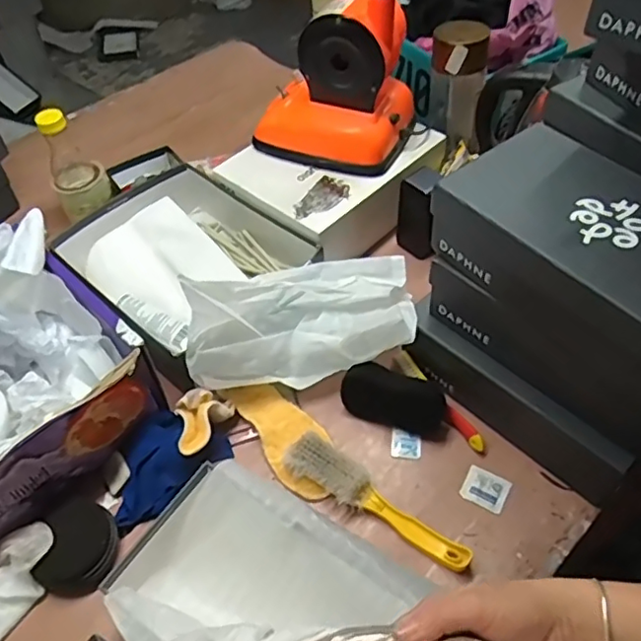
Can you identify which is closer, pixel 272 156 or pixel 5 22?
pixel 272 156

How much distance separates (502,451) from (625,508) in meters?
0.285

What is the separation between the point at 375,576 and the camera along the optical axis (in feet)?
1.886

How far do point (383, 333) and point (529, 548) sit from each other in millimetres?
280

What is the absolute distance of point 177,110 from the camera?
125.0 centimetres

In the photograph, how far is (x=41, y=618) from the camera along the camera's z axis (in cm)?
63.4

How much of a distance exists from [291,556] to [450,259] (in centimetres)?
34.8

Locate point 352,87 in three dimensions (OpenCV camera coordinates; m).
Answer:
(0.044, -0.319, 0.837)

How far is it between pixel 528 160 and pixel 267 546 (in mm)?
471

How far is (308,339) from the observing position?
0.754 m

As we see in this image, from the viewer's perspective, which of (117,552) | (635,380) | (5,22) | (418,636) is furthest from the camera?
(5,22)

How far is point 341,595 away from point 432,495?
6.82 inches

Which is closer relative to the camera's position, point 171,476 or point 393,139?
point 171,476

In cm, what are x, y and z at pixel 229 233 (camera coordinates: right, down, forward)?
(-14.4, -13.8, 96.8)

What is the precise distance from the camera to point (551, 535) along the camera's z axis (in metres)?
0.666

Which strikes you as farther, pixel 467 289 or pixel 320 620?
pixel 467 289

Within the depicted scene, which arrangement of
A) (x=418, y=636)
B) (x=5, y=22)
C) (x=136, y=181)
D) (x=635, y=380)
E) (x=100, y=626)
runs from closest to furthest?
1. (x=418, y=636)
2. (x=635, y=380)
3. (x=100, y=626)
4. (x=136, y=181)
5. (x=5, y=22)

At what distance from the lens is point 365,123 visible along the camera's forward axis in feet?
2.828

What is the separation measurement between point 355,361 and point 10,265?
42.4 cm

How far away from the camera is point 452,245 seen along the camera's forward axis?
650 mm

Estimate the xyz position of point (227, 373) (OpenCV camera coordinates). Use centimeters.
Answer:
(-11.2, 6.3, 73.4)

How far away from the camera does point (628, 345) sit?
516 mm

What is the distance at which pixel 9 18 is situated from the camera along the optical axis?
91.82 inches
